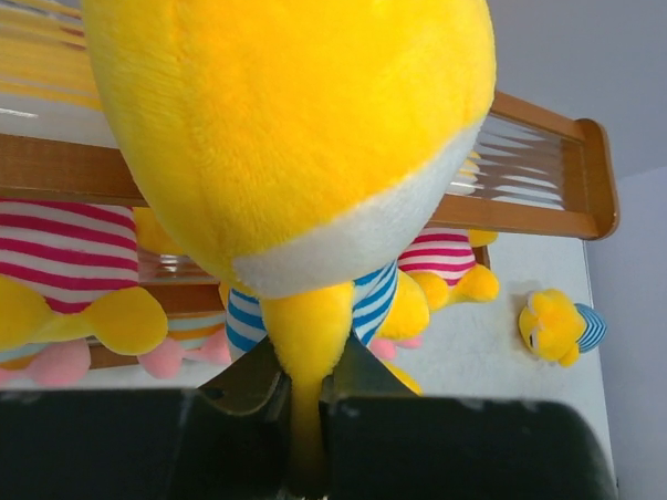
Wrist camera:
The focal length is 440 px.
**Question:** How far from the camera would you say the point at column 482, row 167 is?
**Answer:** 31.1 centimetres

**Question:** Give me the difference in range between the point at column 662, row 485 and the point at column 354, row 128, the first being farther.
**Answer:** 78.8 centimetres

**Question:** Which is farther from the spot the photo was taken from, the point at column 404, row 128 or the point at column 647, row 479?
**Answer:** the point at column 647, row 479

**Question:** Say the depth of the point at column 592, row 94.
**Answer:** 54.0 centimetres

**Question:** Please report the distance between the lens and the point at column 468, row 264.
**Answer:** 38.1 centimetres

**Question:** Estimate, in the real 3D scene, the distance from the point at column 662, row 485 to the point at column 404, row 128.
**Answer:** 114.4 centimetres

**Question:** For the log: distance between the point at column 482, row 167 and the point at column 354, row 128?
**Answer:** 25.8 centimetres

